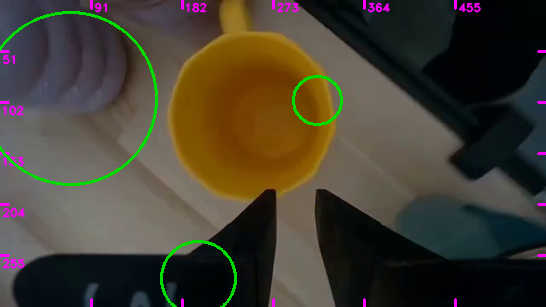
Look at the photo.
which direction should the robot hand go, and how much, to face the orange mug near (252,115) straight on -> left by 3.0 centimetres, then up by 0.8 centimetres
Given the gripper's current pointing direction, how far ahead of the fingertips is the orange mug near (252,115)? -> 13.5 centimetres
